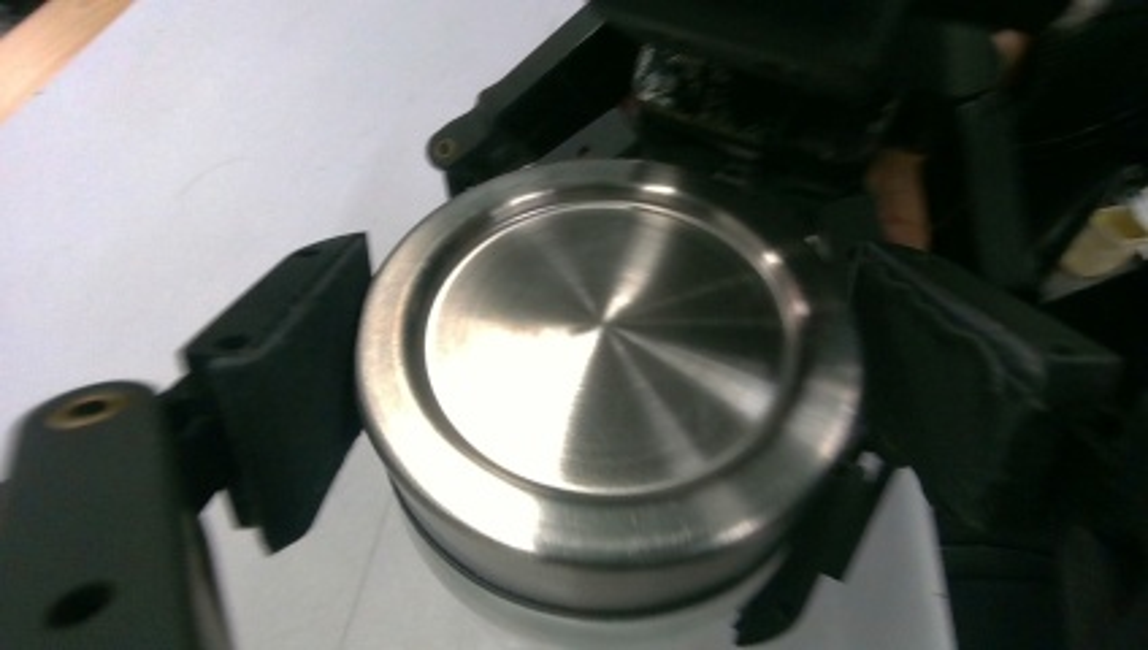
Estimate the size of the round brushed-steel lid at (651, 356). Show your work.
Real span ≈ 6.6 cm
Opposite edges: (399, 489), (816, 270)
Span in pixels = sqrt((816 - 399)^2 + (489 - 270)^2) = 471 px
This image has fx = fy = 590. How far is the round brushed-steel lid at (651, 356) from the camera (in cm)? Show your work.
Distance = focal length * real span / span in pixels = 590 * 6.6 / 471 = 8.3 cm
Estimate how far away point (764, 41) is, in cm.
8.2
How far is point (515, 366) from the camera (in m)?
0.08
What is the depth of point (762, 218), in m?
0.09
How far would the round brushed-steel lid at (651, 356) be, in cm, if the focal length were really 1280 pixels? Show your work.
Distance = focal length * real span / span in pixels = 1280 * 6.6 / 471 = 17.9 cm
